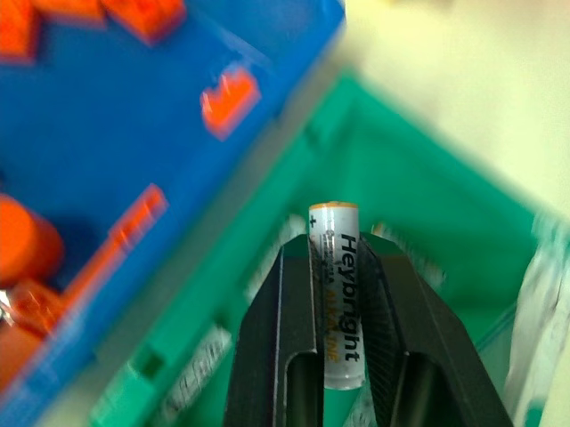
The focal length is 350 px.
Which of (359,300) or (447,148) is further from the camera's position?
(447,148)

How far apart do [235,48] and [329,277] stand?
16.9 cm

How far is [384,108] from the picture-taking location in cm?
13.5

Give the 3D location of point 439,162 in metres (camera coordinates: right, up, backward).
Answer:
(0.064, 0.021, -0.142)

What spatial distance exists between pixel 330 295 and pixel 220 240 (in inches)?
1.67

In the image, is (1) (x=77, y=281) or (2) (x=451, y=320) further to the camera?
(1) (x=77, y=281)

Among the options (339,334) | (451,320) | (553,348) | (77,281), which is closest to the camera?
(451,320)

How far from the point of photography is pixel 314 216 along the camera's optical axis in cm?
9.4

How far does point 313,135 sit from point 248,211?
0.038 metres

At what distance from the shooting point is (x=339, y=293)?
87 mm

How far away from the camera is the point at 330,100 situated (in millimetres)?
132

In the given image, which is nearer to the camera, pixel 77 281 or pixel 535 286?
pixel 535 286

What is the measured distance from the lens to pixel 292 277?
0.244 ft

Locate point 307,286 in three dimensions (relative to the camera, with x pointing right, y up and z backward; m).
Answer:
(0.005, -0.015, -0.070)

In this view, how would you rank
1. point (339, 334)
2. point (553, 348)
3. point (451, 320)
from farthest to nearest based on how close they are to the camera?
point (553, 348)
point (339, 334)
point (451, 320)

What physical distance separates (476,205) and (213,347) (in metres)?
0.130

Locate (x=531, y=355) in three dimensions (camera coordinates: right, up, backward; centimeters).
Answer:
(8.4, -4.8, -11.7)

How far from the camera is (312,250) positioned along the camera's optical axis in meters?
0.088

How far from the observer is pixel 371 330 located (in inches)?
2.89

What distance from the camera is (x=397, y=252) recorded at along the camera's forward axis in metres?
0.081

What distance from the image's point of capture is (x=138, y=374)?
10.3cm

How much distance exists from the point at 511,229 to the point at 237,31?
17.5cm

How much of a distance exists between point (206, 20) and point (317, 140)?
12.9 cm
